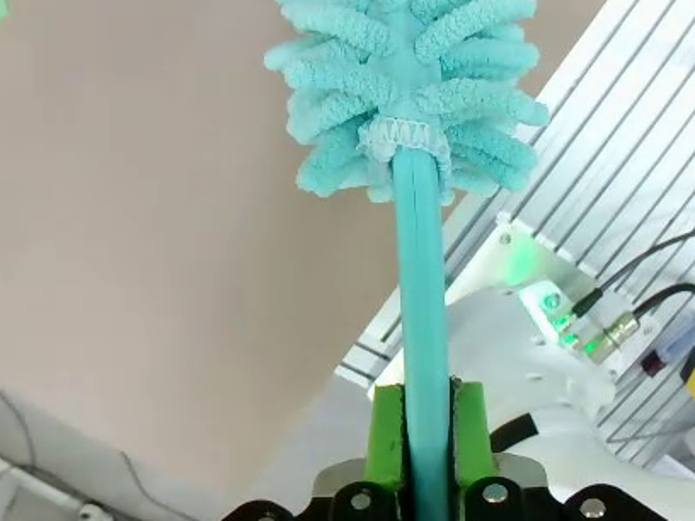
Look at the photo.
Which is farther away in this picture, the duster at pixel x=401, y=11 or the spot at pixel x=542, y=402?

the spot at pixel x=542, y=402

